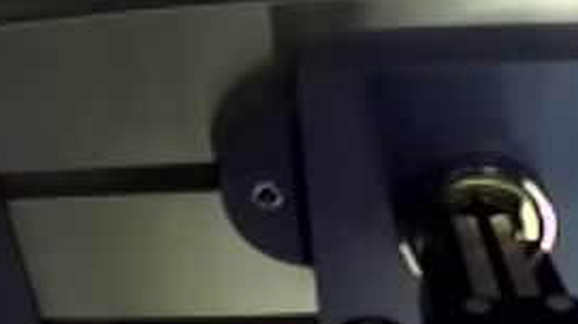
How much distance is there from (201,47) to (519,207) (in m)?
0.083

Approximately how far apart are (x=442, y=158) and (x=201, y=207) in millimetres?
70

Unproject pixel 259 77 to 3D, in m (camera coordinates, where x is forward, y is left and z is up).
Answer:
(0.196, 0.007, 0.020)

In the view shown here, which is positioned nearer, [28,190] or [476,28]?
[476,28]

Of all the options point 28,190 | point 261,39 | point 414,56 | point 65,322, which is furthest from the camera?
point 65,322

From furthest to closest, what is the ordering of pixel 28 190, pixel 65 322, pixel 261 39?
pixel 65 322, pixel 28 190, pixel 261 39

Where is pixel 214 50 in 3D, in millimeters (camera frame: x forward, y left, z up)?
(194, 18, 27)

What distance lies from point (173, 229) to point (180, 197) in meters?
0.010

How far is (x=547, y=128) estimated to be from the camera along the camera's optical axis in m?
0.171

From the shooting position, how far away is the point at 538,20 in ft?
0.607

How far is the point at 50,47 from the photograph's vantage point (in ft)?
0.643

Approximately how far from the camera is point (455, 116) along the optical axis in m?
0.170

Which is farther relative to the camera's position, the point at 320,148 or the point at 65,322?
the point at 65,322

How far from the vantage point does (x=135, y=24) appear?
0.192 meters

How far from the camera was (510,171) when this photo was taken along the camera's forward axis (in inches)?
6.78

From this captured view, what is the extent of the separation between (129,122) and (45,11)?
3.5cm

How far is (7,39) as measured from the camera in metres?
0.195

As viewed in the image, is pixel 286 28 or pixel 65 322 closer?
pixel 286 28

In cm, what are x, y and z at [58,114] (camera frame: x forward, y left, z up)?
(20.4, 5.9, 1.2)

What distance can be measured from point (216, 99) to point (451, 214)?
0.065 metres

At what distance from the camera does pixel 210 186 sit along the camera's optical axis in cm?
21.4

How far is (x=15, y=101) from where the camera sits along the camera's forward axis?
20.3cm
